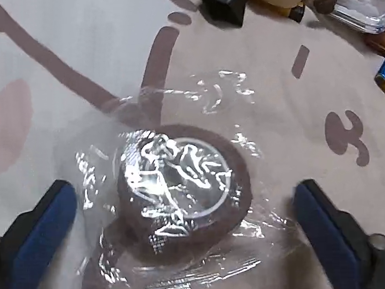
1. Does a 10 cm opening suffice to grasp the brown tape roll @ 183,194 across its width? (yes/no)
yes
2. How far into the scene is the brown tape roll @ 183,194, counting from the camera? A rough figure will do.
4 in
